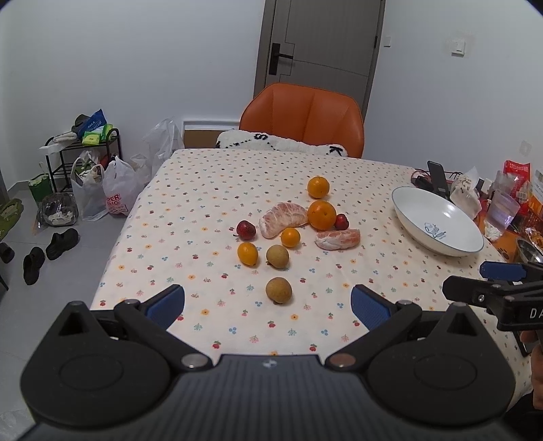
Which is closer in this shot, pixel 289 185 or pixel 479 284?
pixel 479 284

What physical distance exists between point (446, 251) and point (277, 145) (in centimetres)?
68.2

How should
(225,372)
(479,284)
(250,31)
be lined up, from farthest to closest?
1. (250,31)
2. (479,284)
3. (225,372)

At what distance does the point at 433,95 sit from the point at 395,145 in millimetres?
463

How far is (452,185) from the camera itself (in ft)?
1.810

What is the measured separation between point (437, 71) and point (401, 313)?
152.0 centimetres

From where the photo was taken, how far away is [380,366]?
0.176ft

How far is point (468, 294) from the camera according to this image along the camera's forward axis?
0.445ft

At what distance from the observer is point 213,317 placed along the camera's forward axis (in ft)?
0.758

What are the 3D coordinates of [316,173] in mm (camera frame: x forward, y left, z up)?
(545, -104, 119)

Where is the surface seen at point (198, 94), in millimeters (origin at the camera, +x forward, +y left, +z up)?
(1541, 495, 927)

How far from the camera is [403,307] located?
0.088m

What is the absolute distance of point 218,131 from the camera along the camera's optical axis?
5.386ft

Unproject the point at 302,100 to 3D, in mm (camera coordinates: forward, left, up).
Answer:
(903, -131, 496)

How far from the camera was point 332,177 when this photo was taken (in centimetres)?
53.6

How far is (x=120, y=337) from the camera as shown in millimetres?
80

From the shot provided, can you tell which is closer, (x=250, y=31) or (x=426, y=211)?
(x=426, y=211)

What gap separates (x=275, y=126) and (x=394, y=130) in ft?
3.224

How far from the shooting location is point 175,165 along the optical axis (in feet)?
1.642

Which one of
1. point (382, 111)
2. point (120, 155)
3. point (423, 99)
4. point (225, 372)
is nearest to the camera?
point (225, 372)

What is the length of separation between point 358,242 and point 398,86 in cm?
155.1

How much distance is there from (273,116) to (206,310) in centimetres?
86.1

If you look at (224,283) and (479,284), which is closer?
(479,284)
